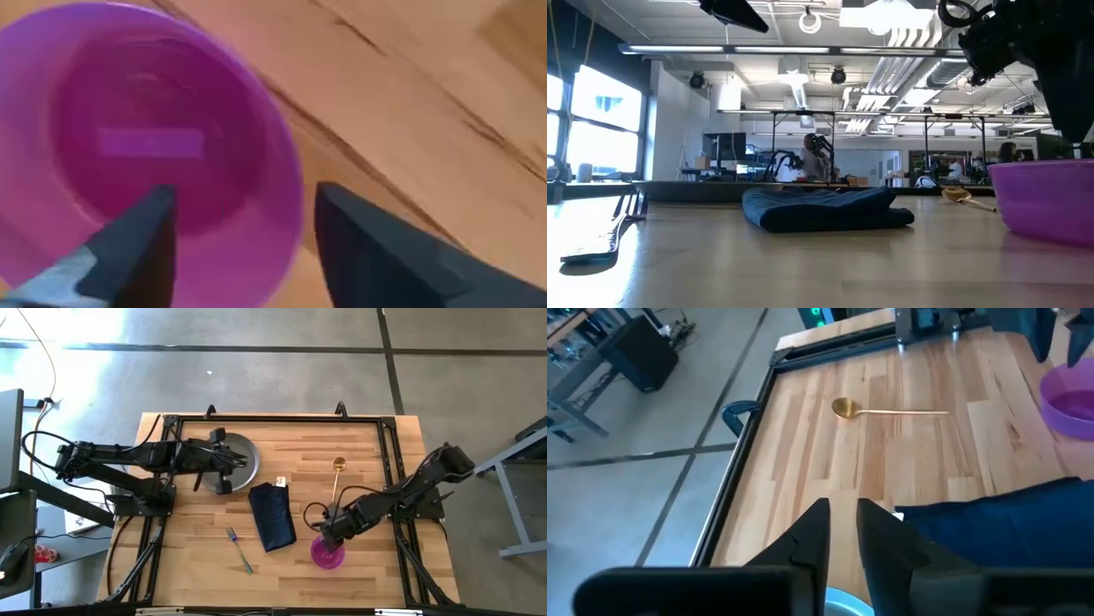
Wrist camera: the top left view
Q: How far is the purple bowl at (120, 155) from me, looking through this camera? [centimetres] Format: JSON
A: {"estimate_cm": 18}
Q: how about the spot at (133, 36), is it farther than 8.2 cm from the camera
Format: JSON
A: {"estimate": true}
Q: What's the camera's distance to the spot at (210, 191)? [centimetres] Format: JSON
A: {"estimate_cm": 18}
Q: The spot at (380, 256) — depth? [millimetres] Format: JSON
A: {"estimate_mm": 80}
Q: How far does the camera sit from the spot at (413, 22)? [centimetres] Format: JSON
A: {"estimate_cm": 16}
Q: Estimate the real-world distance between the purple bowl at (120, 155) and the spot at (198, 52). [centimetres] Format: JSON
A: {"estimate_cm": 5}
